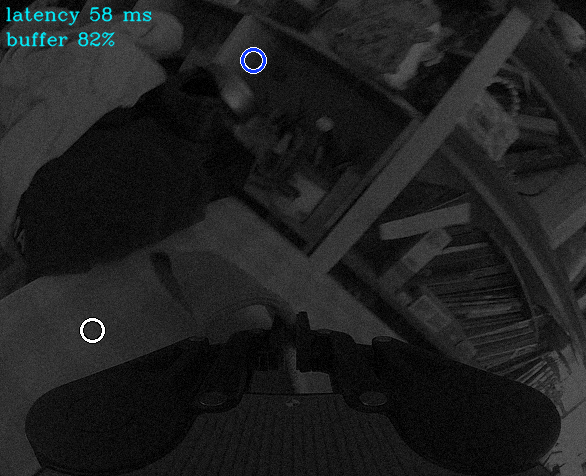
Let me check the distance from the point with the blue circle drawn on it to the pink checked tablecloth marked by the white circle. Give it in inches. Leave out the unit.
24.8
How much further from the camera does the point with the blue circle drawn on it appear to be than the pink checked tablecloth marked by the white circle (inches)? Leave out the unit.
14.4
